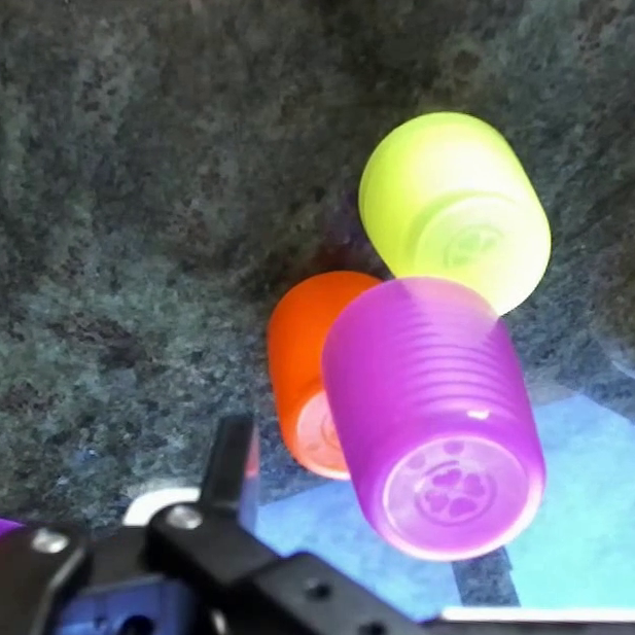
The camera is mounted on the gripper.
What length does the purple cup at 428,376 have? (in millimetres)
101
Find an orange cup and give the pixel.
305,345
